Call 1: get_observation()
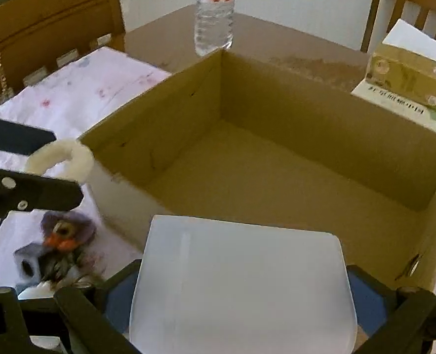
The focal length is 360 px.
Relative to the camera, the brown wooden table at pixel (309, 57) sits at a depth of 62.0 centimetres.
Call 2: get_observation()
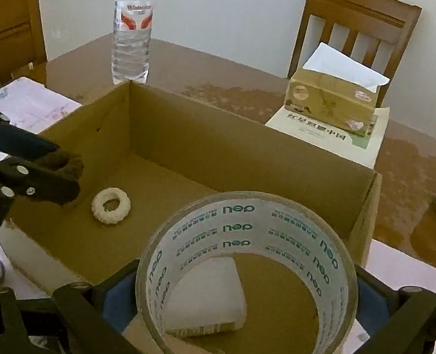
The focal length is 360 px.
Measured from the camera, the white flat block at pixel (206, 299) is 28.0 centimetres away.
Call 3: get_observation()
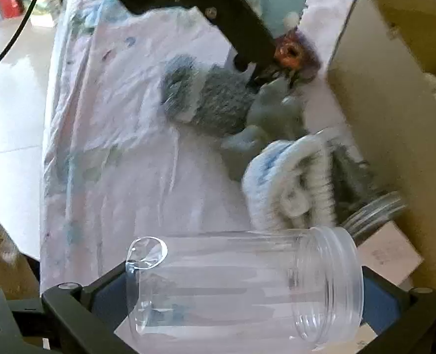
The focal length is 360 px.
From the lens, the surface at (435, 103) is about 18.7 centimetres away.
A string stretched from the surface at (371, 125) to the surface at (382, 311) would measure 19.8 centimetres.
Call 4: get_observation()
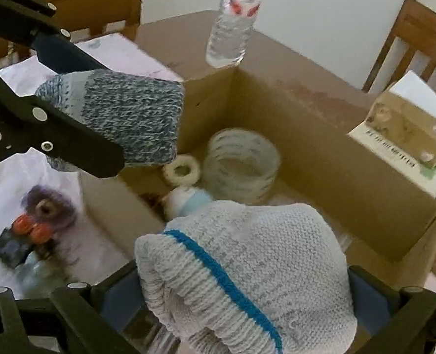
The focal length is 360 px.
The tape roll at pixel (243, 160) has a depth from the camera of 45.4 centimetres.
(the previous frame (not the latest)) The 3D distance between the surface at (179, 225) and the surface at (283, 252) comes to 13.8 centimetres.
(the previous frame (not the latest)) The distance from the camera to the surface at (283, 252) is 12.4 centimetres.
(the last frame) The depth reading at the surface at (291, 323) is 11.4 centimetres.
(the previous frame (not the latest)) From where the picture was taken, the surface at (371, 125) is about 26.8 centimetres away.
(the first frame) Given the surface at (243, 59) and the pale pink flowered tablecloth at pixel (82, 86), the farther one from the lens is the pale pink flowered tablecloth at pixel (82, 86).
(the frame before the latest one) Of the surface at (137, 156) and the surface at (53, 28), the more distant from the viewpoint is the surface at (53, 28).
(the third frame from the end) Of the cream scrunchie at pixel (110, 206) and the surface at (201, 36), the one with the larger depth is the surface at (201, 36).
